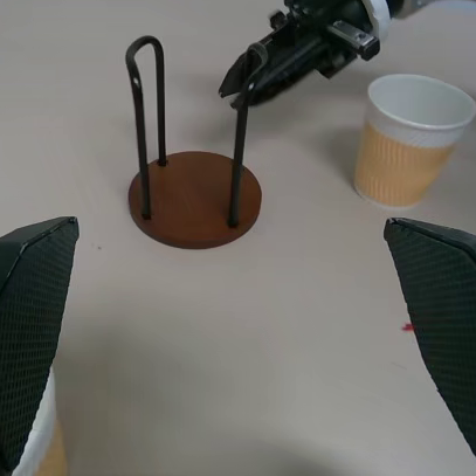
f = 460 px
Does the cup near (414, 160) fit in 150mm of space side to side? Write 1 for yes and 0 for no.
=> 1
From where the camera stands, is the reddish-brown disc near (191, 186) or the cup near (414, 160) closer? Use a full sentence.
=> Measured from the camera, the closer of the reddish-brown disc near (191, 186) and the cup near (414, 160) is the cup.
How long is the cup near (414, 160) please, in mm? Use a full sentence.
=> In the real world, the longest dimension of the cup near (414, 160) is about 96mm.
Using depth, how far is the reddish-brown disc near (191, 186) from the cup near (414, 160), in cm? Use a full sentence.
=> The real-world distance between the reddish-brown disc near (191, 186) and the cup near (414, 160) is approximately 16.1cm.
